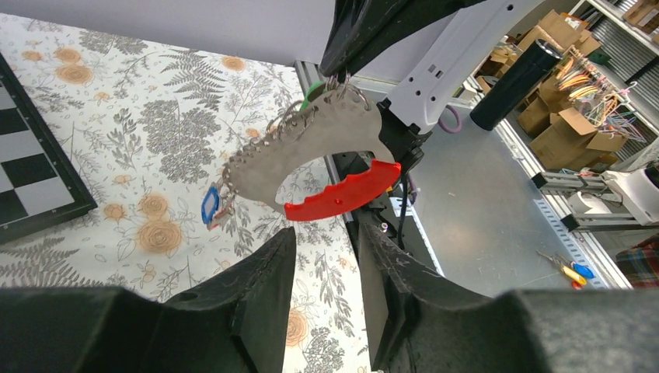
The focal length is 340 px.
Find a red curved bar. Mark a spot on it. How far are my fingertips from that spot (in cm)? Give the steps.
Where the fingertips would meet: pixel (326, 232), depth ~ 14.9 cm
Red curved bar: pixel (341, 189), depth ~ 24.7 cm
Ahead = object depth - fingertip depth = 24.7 - 14.9 = 9.8 cm
Right of the fingertips ~ 1.0 cm
Down from the fingertips ~ -1.9 cm
Distance = sqrt(ahead**2 + right**2 + down**2) = sqrt(9.8**2 + 1.0**2 + (-1.9)**2) = 10.0 cm
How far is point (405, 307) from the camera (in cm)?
6.1
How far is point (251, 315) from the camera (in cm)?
7.0
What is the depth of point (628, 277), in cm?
83.8
